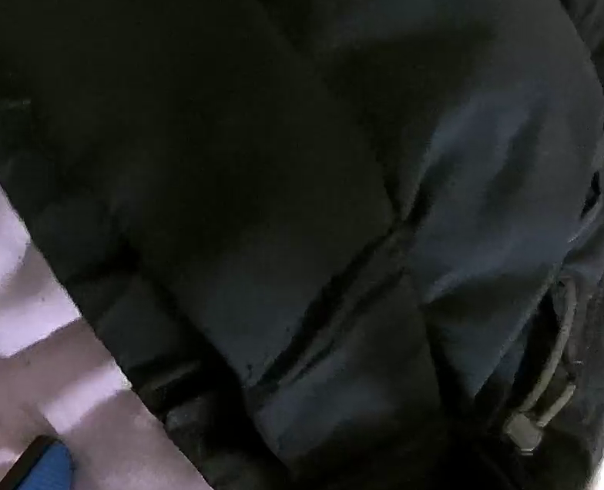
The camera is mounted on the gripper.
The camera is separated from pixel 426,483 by 8.8 centimetres.
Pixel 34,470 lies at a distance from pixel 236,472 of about 4.3 centimetres.
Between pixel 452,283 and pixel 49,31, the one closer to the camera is pixel 49,31.
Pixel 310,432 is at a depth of 8.1 centimetres.
